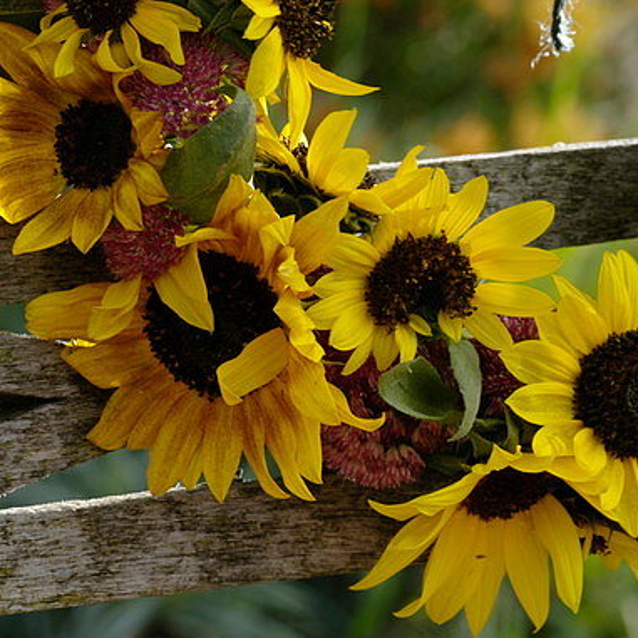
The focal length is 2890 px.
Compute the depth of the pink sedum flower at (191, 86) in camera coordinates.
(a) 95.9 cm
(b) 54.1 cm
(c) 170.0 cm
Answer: (a) 95.9 cm
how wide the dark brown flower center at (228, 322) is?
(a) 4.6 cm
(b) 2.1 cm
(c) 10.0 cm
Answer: (a) 4.6 cm
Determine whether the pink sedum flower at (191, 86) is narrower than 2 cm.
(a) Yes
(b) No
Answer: (b) No
